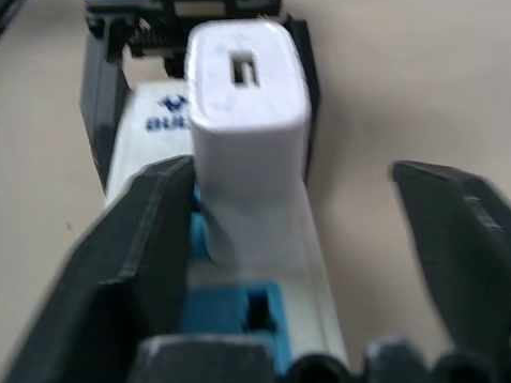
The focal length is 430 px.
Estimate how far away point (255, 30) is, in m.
0.118
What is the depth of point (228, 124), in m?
0.089
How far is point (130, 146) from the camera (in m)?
0.142
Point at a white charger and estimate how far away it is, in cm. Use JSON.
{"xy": [249, 95], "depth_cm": 9.7}
